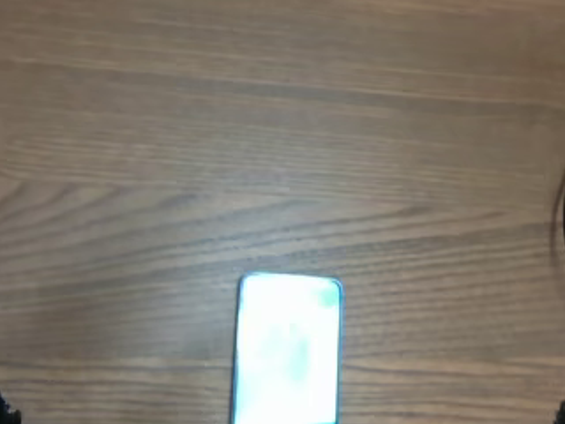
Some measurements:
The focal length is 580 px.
3D dist the spot at pixel (20, 242) to the spot at pixel (126, 55) = 16 cm
viewer distance to the spot at pixel (233, 135) = 44 cm
which farther the spot at pixel (505, 179) or the spot at pixel (119, 214) = the spot at pixel (505, 179)
camera-to-spot at pixel (20, 242) distance = 39 cm
